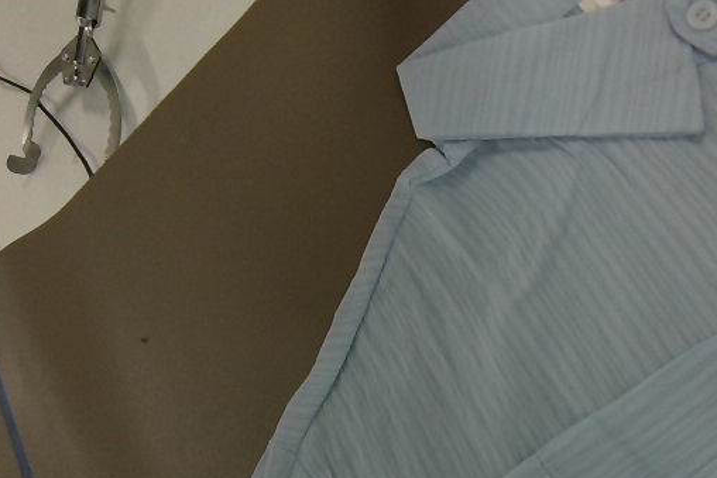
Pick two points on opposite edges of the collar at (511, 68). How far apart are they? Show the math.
True span ≈ 13.1 cm
Endpoints: (398, 72), (696, 63)
Apparent span = √((696 − 398)² + (72 − 63)²) = 298 px
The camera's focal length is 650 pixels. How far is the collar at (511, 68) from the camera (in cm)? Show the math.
Distance from the camera = focal length × true span / apparent span = 650 × 13.1 / 298 = 28.6 cm
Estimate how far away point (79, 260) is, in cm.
39.0
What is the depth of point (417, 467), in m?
0.280
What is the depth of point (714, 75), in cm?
24.8
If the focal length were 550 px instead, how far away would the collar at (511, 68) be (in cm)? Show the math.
Distance from the camera = focal length × true span / apparent span = 550 × 13.1 / 298 = 24.2 cm
